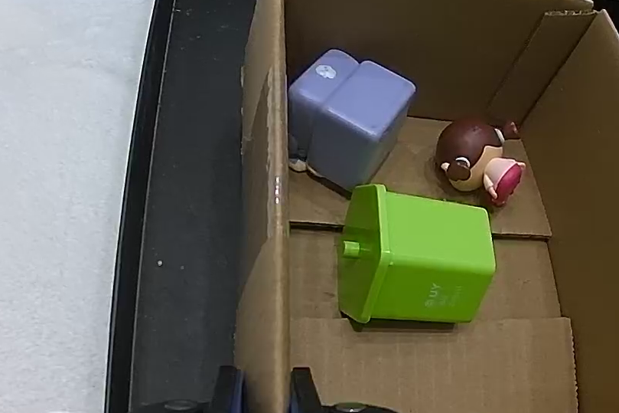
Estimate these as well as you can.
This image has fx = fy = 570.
If I stand where the camera is, which way do I move my hand to go from the brown-haired doll to the lavender block at (350,117), right or left?
=> left
If some code reports x(the brown-haired doll) > x(the lavender block at (350,117)) for this photo, which way across the image, right or left, does its x-axis run?
=> right
If you index the photo as a matrix with rows counted from the top, does the green block at (415,259) sit in a later row than the brown-haired doll?
=> yes
